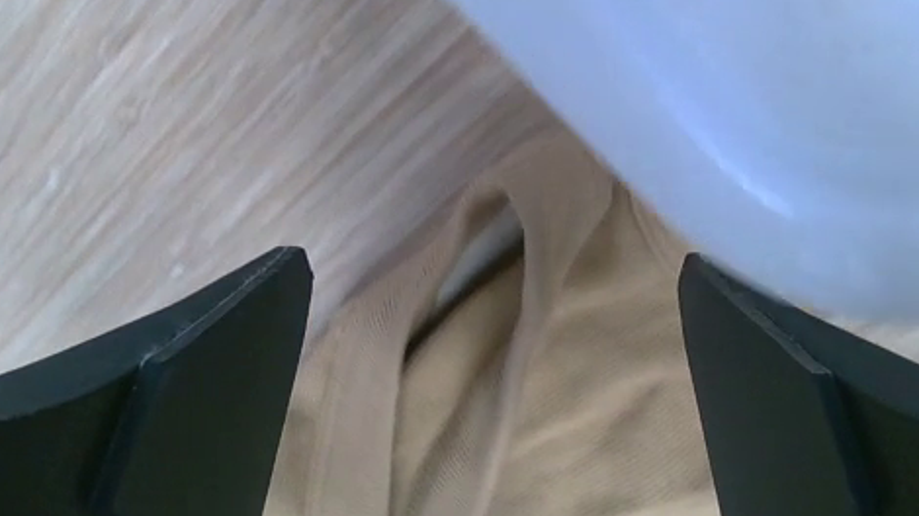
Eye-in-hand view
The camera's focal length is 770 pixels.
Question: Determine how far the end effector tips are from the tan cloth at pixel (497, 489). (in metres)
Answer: 0.098 m

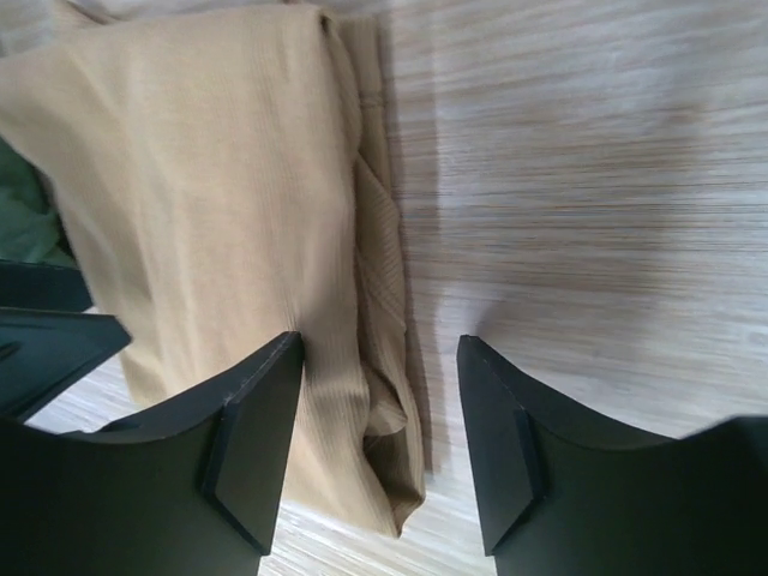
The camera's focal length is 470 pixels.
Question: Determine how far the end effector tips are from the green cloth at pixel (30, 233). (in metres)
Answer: 0.218 m

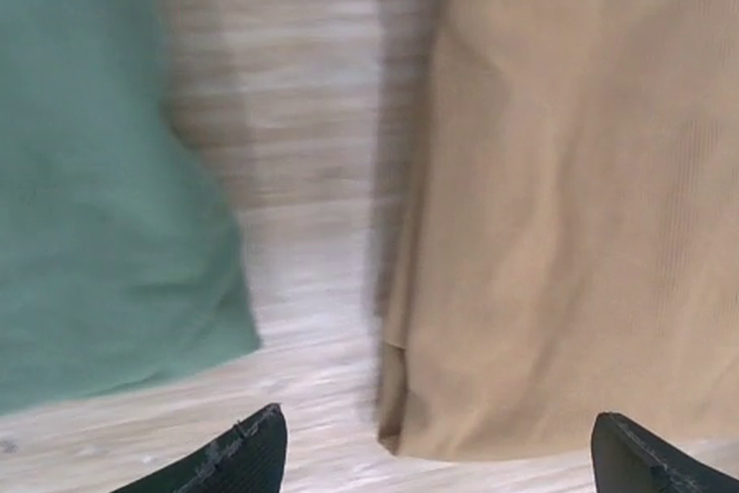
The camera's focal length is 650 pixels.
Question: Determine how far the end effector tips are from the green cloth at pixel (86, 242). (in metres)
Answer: 0.109 m

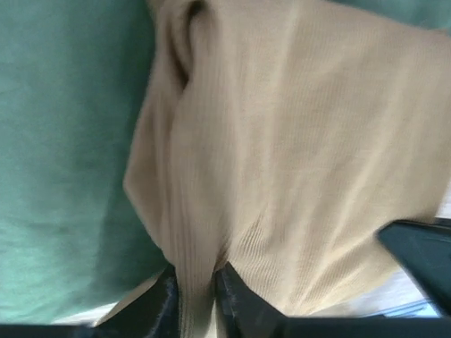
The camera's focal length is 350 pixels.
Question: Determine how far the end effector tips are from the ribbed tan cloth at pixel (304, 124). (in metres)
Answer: 0.069 m

